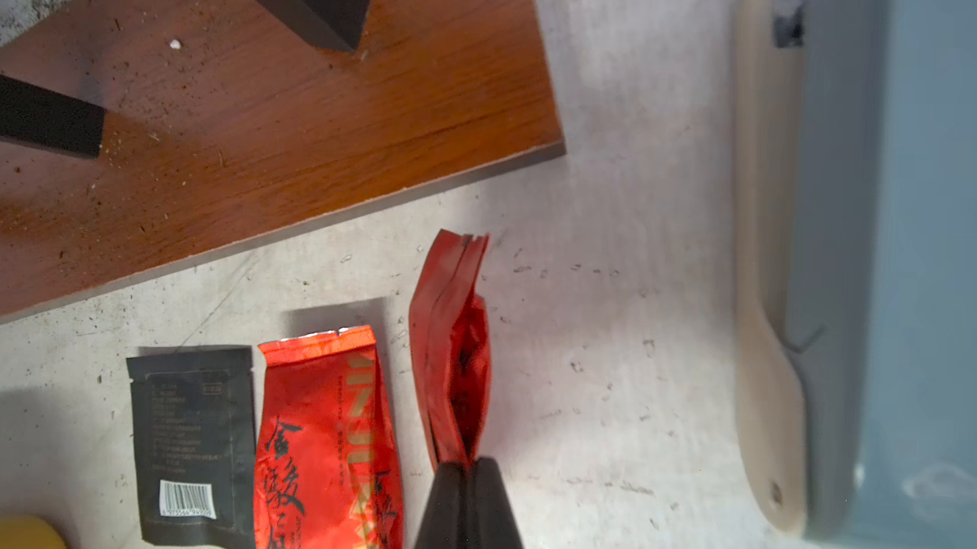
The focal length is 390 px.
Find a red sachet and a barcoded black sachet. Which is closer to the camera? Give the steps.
Red sachet: pixel (328, 505), depth ≈ 14.7 cm
Barcoded black sachet: pixel (192, 389), depth ≈ 19.4 cm
Depths: 14.7 < 19.4
Answer: red sachet
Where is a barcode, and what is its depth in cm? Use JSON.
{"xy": [185, 498], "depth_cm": 19.1}
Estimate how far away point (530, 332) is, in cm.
14.5
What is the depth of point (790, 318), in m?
0.100
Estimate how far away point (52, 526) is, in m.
0.227
